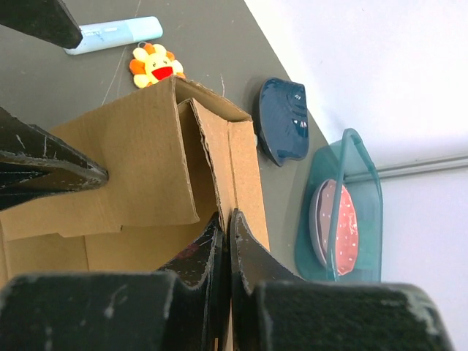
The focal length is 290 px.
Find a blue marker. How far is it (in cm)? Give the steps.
Pixel: (118, 33)
Edge pixels: (110, 22), (115, 46)
Span in the image = sqrt((115 - 110)^2 + (46 - 22)^2) = 25 px
Real span: about 2.4 cm
Depth = focal length * real span / span in the image = 290 * 2.4 / 25 = 27.8 cm
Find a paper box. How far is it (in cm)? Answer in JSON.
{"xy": [174, 144], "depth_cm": 11.7}
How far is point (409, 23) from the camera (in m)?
0.482
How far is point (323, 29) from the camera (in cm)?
53.5
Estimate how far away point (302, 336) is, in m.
0.029
